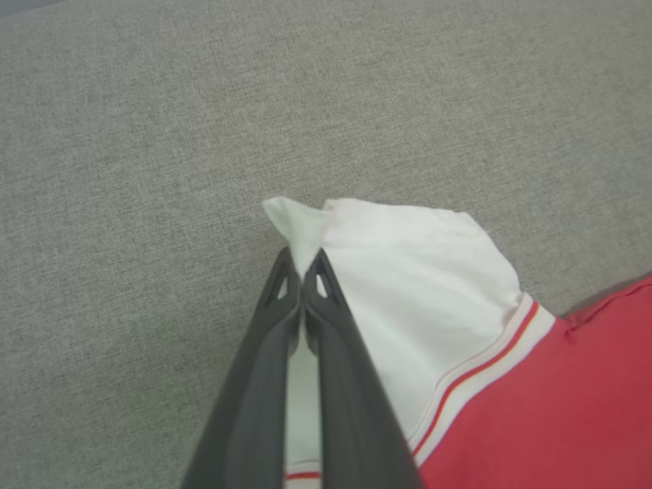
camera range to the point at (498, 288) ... 16 cm
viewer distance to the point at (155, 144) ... 15 cm
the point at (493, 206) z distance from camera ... 17 cm
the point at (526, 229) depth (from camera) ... 18 cm
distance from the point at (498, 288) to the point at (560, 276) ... 4 cm
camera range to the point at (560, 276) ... 18 cm
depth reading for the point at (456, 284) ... 15 cm
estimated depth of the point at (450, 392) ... 15 cm
